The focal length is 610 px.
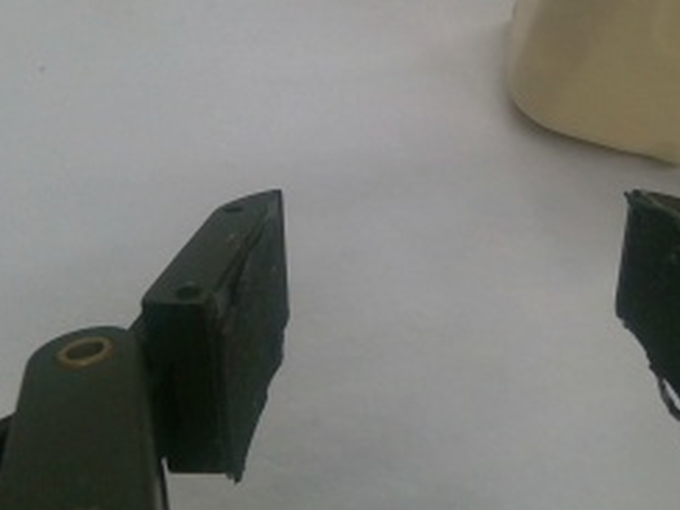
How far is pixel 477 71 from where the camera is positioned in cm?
22.2

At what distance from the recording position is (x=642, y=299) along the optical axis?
0.308ft

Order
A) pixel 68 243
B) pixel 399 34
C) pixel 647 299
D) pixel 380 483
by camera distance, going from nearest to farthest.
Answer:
pixel 647 299 < pixel 380 483 < pixel 68 243 < pixel 399 34

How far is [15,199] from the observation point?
0.168 metres

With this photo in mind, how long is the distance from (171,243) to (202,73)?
6.9cm

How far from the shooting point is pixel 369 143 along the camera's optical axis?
0.638ft

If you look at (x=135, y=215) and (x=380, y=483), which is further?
(x=135, y=215)

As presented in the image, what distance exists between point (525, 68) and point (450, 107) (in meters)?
0.030

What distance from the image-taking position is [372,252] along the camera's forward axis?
0.172 meters

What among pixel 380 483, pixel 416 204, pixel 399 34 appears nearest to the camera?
pixel 380 483

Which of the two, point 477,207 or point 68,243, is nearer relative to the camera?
point 68,243

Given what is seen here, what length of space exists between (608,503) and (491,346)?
0.045m

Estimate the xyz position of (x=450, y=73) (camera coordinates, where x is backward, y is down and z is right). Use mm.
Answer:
(-219, -67, 41)

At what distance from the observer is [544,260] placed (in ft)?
0.579

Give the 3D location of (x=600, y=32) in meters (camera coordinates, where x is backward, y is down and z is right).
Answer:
(-0.162, -0.063, 0.074)

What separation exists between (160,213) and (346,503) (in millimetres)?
91

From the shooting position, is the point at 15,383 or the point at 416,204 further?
the point at 416,204

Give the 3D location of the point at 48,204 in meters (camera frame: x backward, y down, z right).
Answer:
(-0.169, -0.014, -0.078)

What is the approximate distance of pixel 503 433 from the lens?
14.6 centimetres

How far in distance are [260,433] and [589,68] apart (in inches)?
5.38

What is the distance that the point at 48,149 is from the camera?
179 mm

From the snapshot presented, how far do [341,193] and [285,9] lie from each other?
0.090 m

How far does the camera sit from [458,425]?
0.146 m
